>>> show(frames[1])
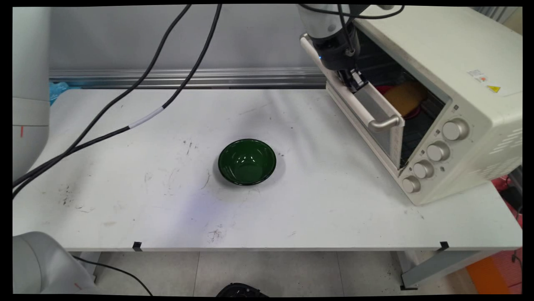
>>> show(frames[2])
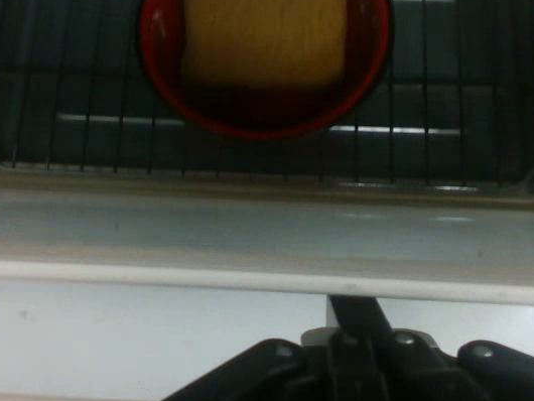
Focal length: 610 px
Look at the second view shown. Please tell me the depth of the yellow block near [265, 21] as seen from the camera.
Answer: Close to 35.1 cm.
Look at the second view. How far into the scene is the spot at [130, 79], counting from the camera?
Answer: Approximately 42.5 cm.
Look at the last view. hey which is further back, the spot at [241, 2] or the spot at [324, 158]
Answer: The spot at [324, 158] is the more distant one.
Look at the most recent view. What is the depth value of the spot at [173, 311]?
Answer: Around 41.9 cm.
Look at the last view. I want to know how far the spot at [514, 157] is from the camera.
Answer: Its depth is about 39.6 cm.
